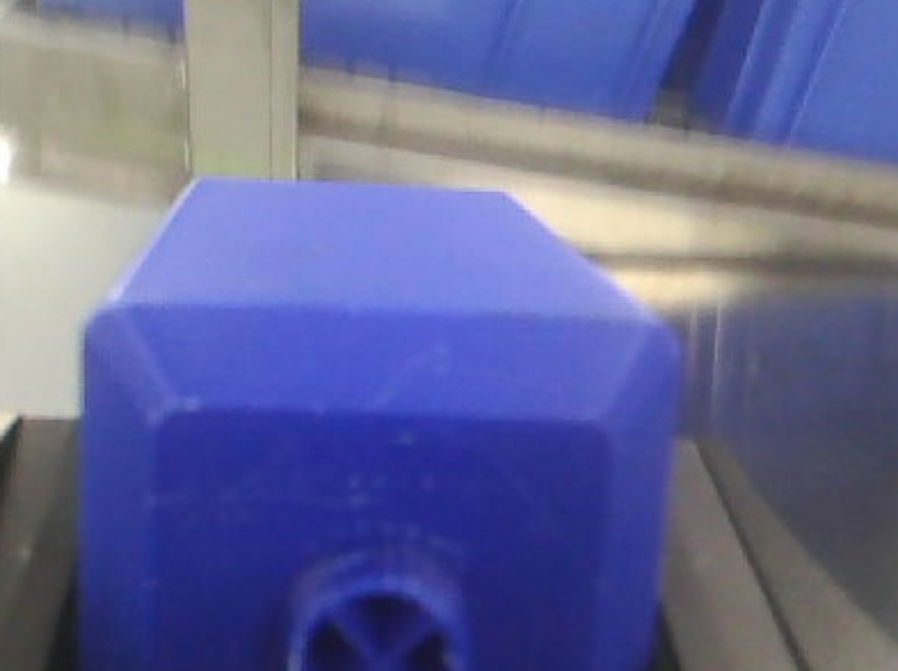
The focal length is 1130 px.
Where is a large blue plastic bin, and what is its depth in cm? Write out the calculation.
Pixel: (380, 421)
Endpoints: (83, 504), (663, 519)
Apparent size = √((663 - 83)² + (519 - 504)²) = 580 px
Actual size ≈ 4.2 cm
Distance = focal length · actual size / apparent size = 1130 · 4.2 / 580 = 8.2 cm
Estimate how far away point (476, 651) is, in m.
0.08
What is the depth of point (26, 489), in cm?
10.3
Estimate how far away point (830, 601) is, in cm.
8.8
